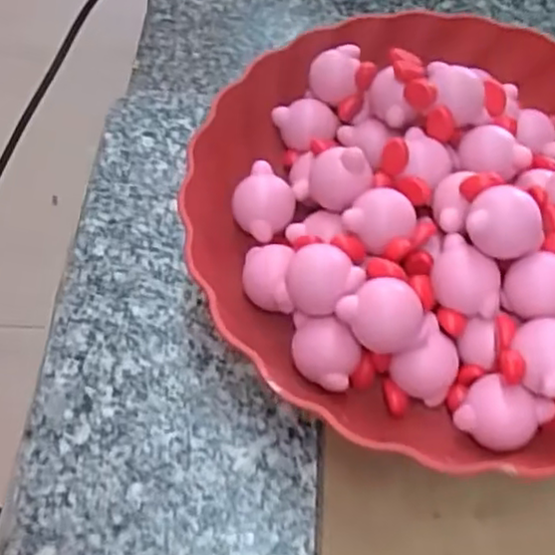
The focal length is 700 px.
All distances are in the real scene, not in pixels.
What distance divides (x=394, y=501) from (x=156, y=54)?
0.310m

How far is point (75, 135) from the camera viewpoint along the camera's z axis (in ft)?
4.051

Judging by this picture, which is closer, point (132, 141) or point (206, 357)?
point (206, 357)

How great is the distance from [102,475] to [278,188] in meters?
0.142

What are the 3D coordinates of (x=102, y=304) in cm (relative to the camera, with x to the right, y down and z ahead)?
(-8.1, 1.2, 33.4)

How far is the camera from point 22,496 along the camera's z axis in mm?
292

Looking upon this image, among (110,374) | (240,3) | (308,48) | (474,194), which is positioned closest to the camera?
(474,194)

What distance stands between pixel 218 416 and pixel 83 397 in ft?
0.191

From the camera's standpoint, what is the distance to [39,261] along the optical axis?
132.0 cm

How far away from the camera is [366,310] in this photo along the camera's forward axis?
0.280 metres

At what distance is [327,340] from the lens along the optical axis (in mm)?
292

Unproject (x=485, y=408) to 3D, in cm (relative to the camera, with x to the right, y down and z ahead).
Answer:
(8.1, 5.0, 27.4)

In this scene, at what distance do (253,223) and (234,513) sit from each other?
121 mm

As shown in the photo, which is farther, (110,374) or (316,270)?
(110,374)

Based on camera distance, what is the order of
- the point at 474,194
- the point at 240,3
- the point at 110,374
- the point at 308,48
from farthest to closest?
the point at 240,3 > the point at 308,48 > the point at 110,374 > the point at 474,194

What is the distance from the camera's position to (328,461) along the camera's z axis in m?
0.297

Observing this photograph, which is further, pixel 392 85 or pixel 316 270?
pixel 392 85

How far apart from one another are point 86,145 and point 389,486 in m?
1.076

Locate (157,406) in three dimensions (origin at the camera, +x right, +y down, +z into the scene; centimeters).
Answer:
(-5.1, 5.4, 31.1)

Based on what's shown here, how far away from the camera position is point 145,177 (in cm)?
37.2

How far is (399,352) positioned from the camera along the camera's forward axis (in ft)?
0.939

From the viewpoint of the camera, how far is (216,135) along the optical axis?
0.332 meters

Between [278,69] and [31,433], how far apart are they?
0.671ft
